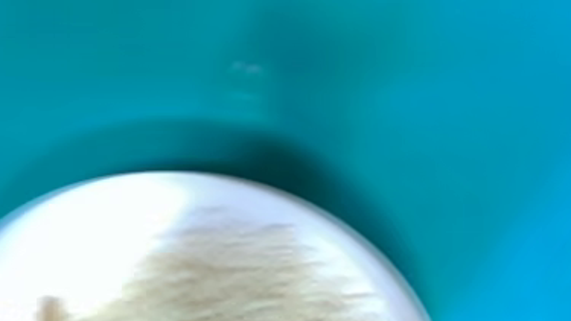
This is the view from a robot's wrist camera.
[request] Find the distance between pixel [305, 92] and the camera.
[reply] roughly 171 mm
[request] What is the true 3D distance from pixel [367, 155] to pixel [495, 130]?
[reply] roughly 45 mm
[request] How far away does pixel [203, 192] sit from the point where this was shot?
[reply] roughly 163 mm
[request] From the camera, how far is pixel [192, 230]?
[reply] roughly 171 mm
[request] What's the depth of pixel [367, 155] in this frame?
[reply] roughly 174 mm
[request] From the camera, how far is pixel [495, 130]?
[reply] roughly 170 mm
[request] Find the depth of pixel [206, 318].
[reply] roughly 180 mm
